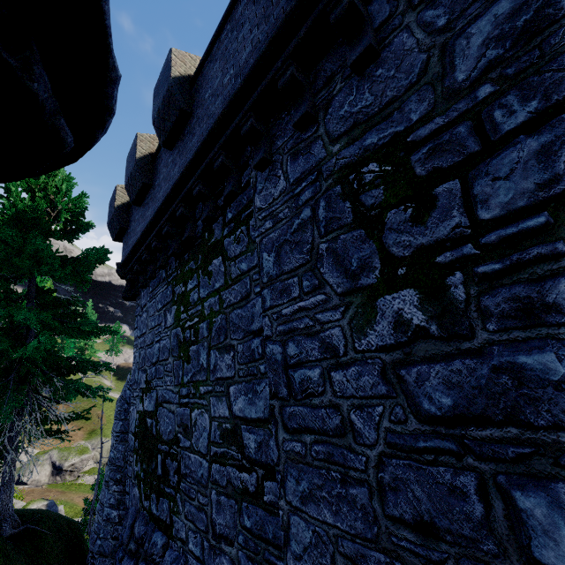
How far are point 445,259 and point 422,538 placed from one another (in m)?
2.30

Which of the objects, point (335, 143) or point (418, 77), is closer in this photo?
point (418, 77)

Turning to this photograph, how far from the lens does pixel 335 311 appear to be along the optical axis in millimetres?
3268

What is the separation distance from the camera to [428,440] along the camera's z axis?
2.36 meters

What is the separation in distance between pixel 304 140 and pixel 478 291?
3.07 meters

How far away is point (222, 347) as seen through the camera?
517 cm

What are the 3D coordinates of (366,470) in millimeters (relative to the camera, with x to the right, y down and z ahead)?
(820, 1832, 2746)

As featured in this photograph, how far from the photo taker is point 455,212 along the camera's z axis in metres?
2.41

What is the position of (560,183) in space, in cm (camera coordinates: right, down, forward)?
(189, -68, 192)

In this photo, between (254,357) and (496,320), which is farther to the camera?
(254,357)

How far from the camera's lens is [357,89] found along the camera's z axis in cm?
342

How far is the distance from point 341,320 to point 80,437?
49.8 metres

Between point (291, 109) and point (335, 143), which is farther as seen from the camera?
point (291, 109)

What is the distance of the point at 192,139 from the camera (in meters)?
6.28

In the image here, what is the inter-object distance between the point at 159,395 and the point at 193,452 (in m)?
2.43

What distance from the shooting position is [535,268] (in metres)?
1.97

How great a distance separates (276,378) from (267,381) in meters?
0.21

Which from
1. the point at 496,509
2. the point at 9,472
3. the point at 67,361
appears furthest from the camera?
the point at 67,361

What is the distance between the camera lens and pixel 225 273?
5.43 m

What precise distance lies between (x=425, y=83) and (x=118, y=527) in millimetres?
12941

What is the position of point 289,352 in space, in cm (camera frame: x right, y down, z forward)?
(9, 94, 379)

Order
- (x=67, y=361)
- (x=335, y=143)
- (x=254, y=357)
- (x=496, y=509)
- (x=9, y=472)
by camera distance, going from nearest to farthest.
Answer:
1. (x=496, y=509)
2. (x=335, y=143)
3. (x=254, y=357)
4. (x=9, y=472)
5. (x=67, y=361)

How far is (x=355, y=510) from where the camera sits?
2791 mm
